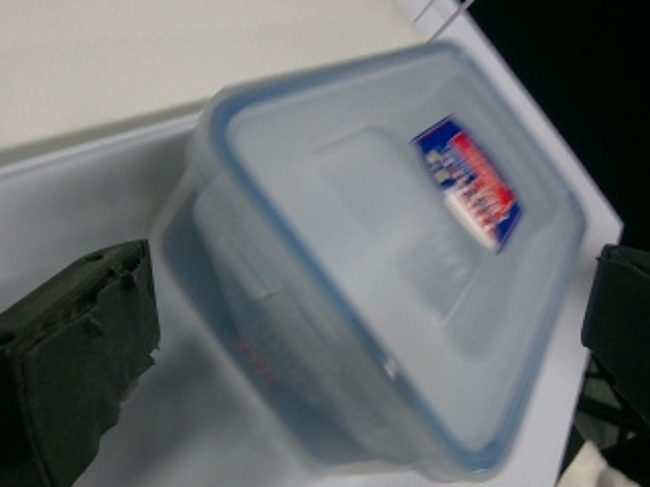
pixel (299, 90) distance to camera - 13.2 centimeters
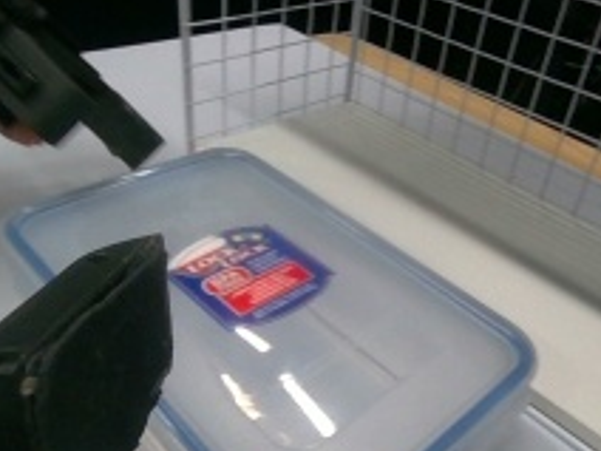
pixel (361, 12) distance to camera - 48.2 centimeters
